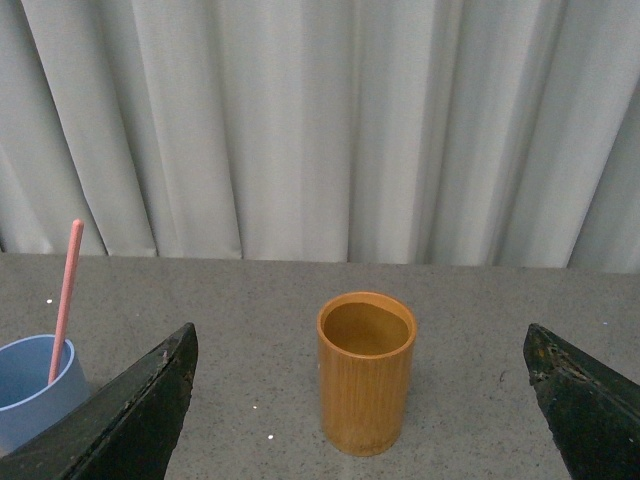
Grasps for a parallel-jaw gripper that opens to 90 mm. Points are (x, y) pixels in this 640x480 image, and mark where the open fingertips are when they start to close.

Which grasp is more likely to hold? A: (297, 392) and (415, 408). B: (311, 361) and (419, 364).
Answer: B

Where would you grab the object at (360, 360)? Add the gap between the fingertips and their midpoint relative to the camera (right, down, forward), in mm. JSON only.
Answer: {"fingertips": [[311, 345], [416, 361]], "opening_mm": 90, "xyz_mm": [36, 92, 337]}

